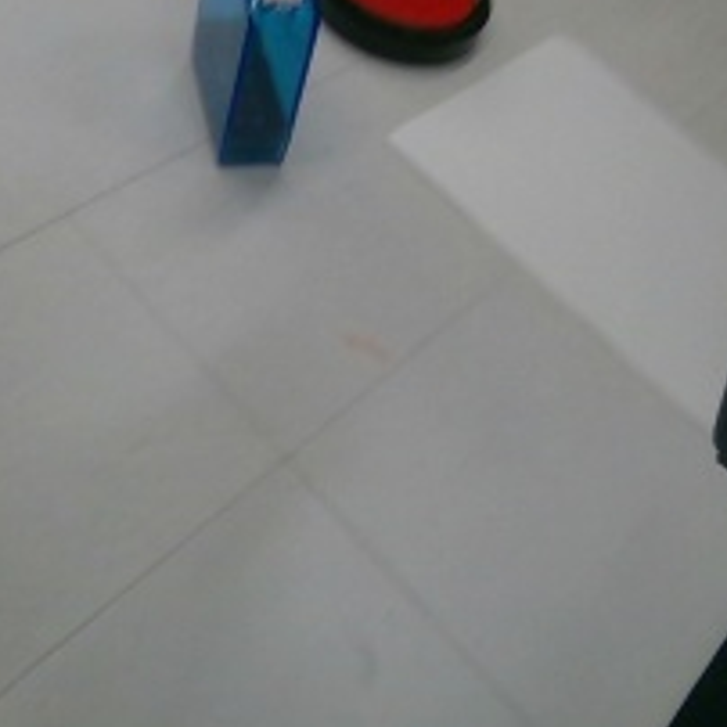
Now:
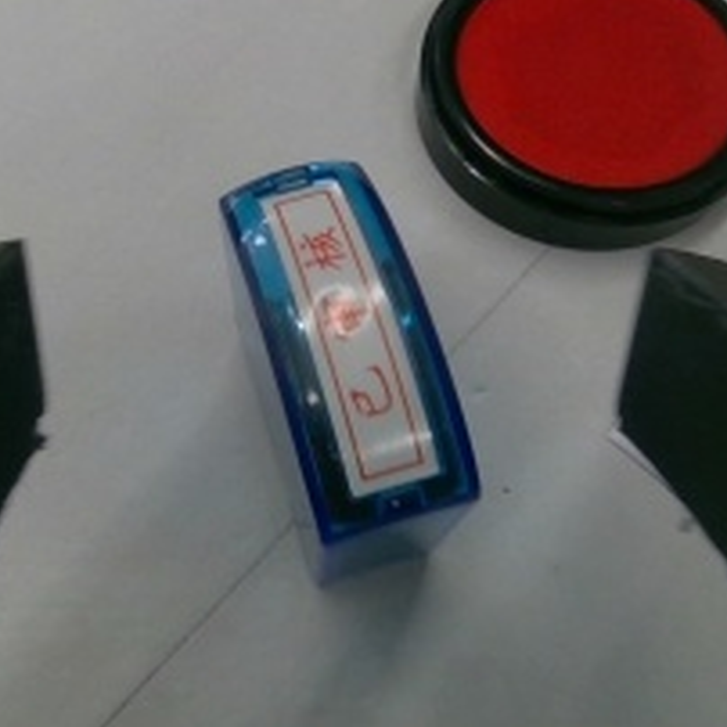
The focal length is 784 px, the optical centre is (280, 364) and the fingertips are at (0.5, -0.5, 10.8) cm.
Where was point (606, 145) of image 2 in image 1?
[405, 7]
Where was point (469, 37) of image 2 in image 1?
out of view
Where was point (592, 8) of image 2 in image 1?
out of view
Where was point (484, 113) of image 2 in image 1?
out of view
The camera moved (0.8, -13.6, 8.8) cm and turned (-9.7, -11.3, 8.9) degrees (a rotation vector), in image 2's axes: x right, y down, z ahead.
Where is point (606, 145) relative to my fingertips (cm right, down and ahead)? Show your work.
In image 1: (405, 7)
Lens distortion: small
With the camera's turn undone = (405, 7) rotated by (9.7, 11.3, -8.9) degrees = (514, -223)
Disparity in y = -223 - 145 = -368 px
Pixels from centre = -223 - 364 = -587 px
Depth = (focal length × move down - pixels from centre × move ahead) / disparity = (784 × (-13.6) - (-587) × 8.8) / (-368) = (-10662.4 - (-5165.6)) / (-368) = -5496.8 / (-368) = 14.9 cm
Right of the camera = (x - centre x) × depth / focal length = (606 - 280) × 14.9 / 784 = 6.2 cm
Down from the camera = (y - centre y) × depth / focal length = (145 - 364) × 14.9 / 784 = -4.2 cm
Offset = (right, down, depth) - fingertips = (6.2, -4.2, 14.9) - (0.5, -0.5, 10.8) = (5.7, -3.7, 4.1) cm
Between the fingers? no
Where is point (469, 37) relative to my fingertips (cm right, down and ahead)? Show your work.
In image 1: out of view, so can't triangulate
Estimated depth ≈ 15.7 cm
Right of the camera = (x - centre x) × depth / focal length = (469 - 280) × 15.7 / 784 = 3.8 cm
Down from the camera = (y - centre y) × depth / focal length = (37 - 364) × 15.7 / 784 = -6.5 cm
Offset = (right, down, depth) - fingertips = (3.8, -6.5, 15.7) - (0.5, -0.5, 10.8) = (3.3, -6.0, 4.9) cm
Between the fingers? no
